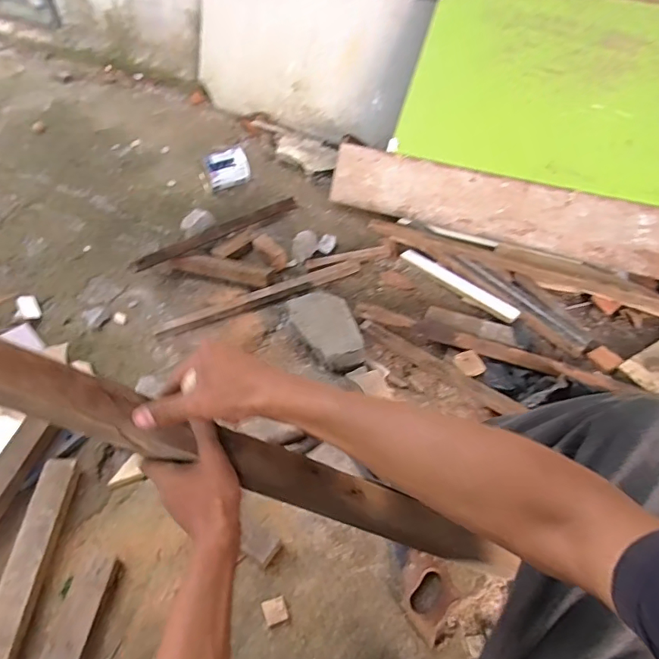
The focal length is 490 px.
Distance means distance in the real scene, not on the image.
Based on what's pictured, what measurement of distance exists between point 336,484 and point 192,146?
61.48 inches

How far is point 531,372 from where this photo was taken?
109.5cm

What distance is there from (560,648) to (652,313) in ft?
3.40

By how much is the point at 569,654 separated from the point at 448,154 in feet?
4.57

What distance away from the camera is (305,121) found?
1.83m

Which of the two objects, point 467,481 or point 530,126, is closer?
point 467,481

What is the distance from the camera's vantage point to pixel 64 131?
1843mm

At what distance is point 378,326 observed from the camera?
119.9 cm

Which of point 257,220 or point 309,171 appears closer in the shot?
point 257,220

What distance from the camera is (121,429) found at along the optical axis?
45.1 centimetres

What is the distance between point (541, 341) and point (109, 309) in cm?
107.6

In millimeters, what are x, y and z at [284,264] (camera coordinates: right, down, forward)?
(-123, -177, 1343)

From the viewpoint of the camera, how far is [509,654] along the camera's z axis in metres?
0.43

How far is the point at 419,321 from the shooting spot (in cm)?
120.4

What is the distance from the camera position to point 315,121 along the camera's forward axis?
180.5cm

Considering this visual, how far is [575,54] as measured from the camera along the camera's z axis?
120.4cm

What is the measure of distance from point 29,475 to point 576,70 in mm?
1521

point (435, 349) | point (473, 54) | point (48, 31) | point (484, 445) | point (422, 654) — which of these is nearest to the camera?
point (484, 445)

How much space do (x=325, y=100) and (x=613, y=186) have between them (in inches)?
38.89

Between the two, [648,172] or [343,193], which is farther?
[343,193]

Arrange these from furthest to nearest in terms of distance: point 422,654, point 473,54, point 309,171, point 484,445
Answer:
point 309,171
point 473,54
point 422,654
point 484,445

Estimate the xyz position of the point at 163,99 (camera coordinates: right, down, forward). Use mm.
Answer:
(-658, -914, 1953)

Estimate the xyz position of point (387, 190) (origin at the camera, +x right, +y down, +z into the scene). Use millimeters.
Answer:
(171, -410, 1448)
